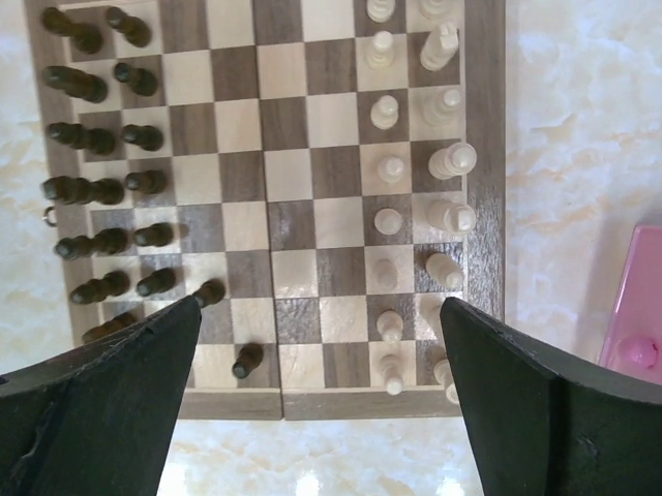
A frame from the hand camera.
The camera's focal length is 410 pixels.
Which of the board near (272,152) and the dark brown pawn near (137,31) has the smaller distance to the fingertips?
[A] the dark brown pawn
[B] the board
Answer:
B
